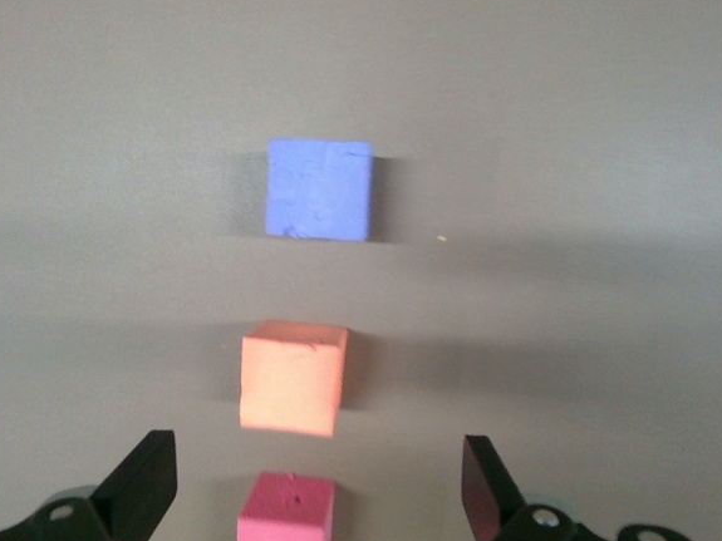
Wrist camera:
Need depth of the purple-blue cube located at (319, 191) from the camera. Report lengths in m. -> The camera is 0.295 meters from the purple-blue cube located at (319, 191).
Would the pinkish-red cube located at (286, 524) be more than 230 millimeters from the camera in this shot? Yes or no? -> yes
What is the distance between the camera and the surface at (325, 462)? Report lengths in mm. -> I'd estimate 377 millimeters.
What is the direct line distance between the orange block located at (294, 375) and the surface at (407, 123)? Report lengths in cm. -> 18.9 centimeters
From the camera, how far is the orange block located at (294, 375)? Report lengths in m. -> Somewhere near 0.311 meters.
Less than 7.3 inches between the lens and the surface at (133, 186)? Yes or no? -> no
